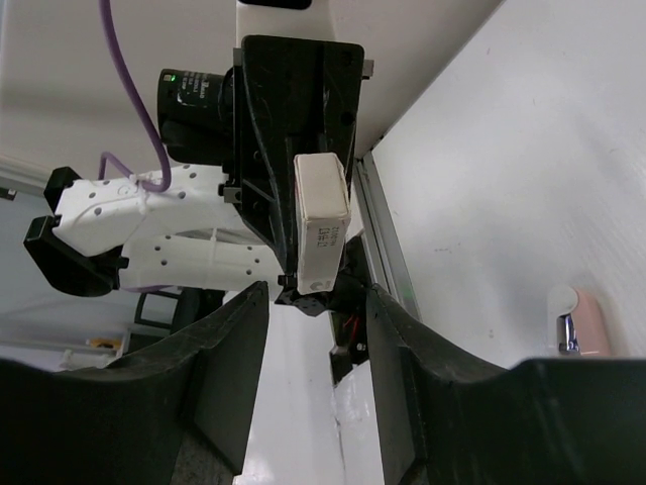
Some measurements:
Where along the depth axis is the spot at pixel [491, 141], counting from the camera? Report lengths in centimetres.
I'd estimate 48.8 cm.
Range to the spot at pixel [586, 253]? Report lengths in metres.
I'd say 0.361 m.
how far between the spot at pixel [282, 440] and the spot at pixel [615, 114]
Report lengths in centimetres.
Around 67.1 cm, point to point.
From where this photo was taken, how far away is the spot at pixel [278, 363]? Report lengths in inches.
The depth is 30.5 in.
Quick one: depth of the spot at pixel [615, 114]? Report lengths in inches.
14.6 in or so.
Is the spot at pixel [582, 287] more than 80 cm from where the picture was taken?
No
